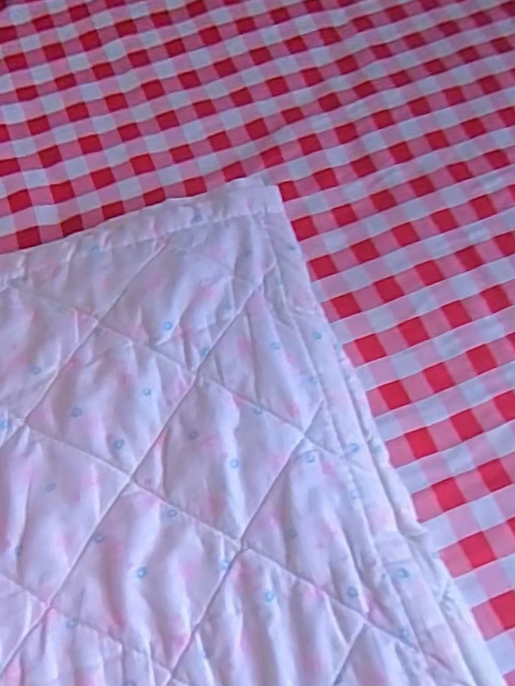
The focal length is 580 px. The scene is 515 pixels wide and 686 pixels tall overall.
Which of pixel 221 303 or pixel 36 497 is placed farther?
pixel 221 303

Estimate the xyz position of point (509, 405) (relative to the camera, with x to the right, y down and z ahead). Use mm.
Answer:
(244, 60, 565)

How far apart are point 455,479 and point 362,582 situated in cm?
15.9

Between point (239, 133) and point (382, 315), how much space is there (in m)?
0.29

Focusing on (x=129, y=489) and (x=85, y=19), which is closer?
(x=129, y=489)

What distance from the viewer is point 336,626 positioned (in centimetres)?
41.5

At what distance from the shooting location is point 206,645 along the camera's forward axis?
410 millimetres

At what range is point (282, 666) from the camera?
40.2 cm

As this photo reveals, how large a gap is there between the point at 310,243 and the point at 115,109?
0.30 m

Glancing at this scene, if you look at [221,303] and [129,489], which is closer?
[129,489]

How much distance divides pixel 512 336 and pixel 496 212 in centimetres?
14.8

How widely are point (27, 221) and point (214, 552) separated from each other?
0.42m

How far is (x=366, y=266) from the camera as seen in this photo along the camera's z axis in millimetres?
614

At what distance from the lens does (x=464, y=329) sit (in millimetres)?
588

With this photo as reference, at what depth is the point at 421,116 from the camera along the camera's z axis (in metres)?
0.69

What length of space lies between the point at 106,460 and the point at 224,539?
11.1 centimetres

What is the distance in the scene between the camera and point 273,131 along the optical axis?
0.69m

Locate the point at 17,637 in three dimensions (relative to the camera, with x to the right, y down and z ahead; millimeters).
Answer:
(-167, 205, 399)

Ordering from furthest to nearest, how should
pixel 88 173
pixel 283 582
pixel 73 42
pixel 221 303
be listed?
pixel 73 42 > pixel 88 173 > pixel 221 303 > pixel 283 582

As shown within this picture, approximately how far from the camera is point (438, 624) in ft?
1.36

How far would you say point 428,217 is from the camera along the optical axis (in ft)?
2.10

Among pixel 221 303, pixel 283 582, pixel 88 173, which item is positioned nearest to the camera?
pixel 283 582

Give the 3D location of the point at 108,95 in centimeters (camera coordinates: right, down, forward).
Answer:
(-18.5, -30.5, 70.7)
